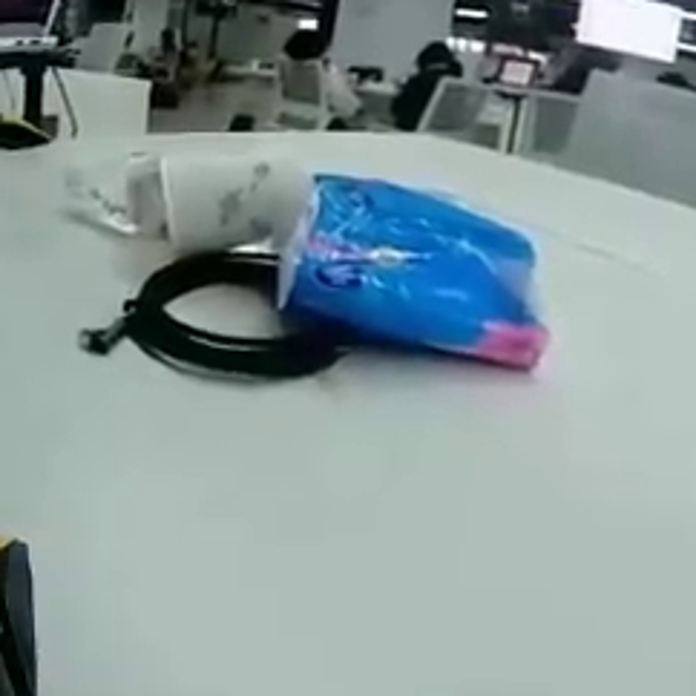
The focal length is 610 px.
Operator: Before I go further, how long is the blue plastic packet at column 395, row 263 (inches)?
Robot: About 5.0 inches.
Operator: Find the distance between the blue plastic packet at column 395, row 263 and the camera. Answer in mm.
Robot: About 303 millimetres.
